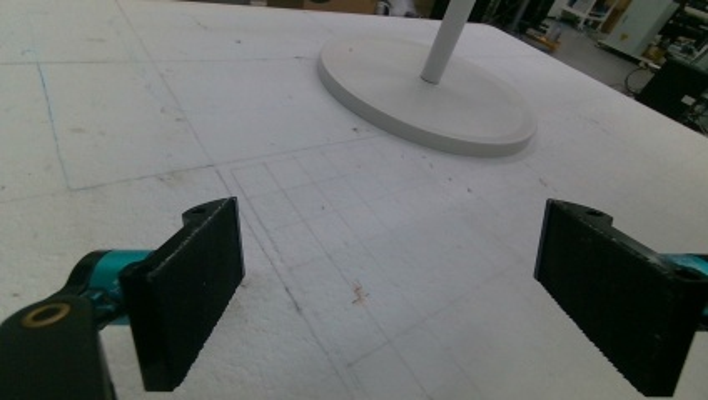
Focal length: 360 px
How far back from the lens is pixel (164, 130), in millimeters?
212 millimeters
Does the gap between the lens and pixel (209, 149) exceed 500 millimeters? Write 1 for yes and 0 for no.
0
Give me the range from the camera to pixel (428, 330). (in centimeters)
15.5 centimeters
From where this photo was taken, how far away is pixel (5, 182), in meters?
0.157 meters
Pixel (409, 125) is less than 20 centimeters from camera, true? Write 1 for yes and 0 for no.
0
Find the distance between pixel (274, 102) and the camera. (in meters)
0.270 meters
